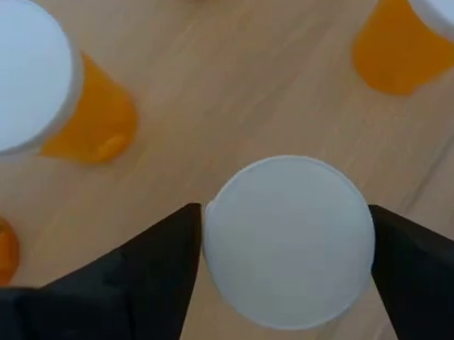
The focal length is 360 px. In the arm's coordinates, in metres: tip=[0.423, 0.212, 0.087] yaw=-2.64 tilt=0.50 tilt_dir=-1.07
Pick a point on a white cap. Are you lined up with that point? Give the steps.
White cap: pixel (290, 245)
Spot straight below the gripper: (289, 224)
Offset right in the image ≈ -0.002 m
Offset up in the image ≈ -0.005 m
Image right, in the arm's axes = (cos(yaw), sin(yaw)) = (cos(-2.64), sin(-2.64)) = (-0.877, -0.481)
Image up, in the arm's axes = (-sin(yaw), cos(yaw)) = (0.481, -0.877)
Move = offset right * image right + offset up * image up = -0.002 * (-0.877, -0.481) + (-0.005) * (0.481, -0.877) = (-0.001, 0.005) m
New position = tip + move = (0.423, 0.212) + (-0.001, 0.005) = (0.422, 0.217) m
Length of the move = sqrt((-0.001)^2 + 0.005^2) = 0.005 m
Lined up (within 0.02 m)? 0.005 < 0.02, so yes
